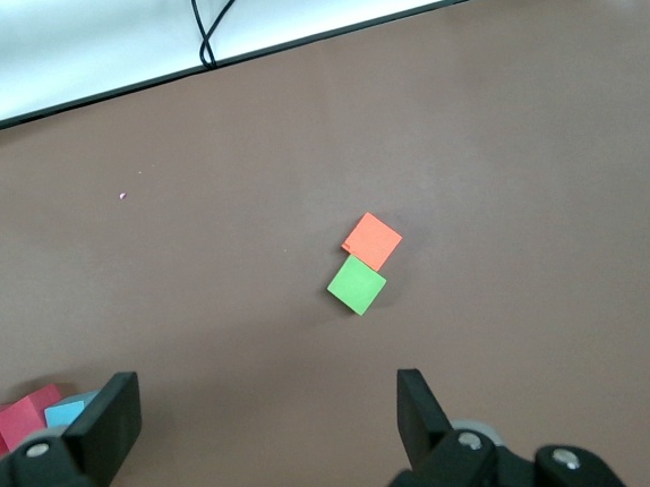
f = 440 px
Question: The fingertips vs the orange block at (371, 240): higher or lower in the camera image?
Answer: Lower.

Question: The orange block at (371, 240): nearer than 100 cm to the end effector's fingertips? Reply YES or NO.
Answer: YES.

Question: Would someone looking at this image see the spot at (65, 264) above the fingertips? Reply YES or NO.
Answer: YES.

